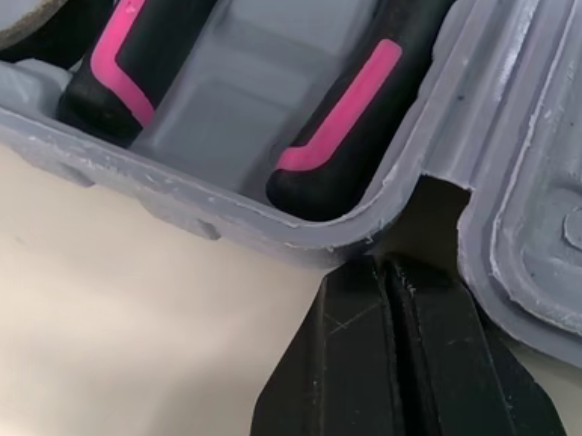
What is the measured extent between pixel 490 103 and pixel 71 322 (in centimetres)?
7.5

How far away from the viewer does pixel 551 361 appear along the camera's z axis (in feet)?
0.258

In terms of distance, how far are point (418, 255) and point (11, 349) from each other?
68mm

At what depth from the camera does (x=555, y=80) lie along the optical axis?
8.5 centimetres

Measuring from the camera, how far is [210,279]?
97mm

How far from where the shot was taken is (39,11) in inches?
4.16

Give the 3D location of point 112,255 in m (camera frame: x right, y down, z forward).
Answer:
(-0.030, 0.006, 0.100)

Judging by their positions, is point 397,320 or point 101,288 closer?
point 397,320

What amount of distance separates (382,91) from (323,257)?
0.027 m

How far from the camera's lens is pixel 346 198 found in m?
0.088

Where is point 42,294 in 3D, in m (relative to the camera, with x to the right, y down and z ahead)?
(-0.041, 0.013, 0.100)

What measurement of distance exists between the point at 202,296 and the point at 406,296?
0.034m

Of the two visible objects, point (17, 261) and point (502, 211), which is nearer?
point (502, 211)

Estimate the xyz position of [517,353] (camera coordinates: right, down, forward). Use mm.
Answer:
(32, 19, 82)

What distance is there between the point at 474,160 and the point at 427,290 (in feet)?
0.062

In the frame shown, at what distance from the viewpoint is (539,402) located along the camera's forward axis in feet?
0.204

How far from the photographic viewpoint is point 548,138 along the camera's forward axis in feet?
0.269

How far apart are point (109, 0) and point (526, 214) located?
0.275 ft

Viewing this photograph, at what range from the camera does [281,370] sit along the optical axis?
6.9 centimetres

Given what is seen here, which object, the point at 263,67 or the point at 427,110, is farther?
the point at 263,67

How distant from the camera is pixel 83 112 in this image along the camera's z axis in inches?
3.90
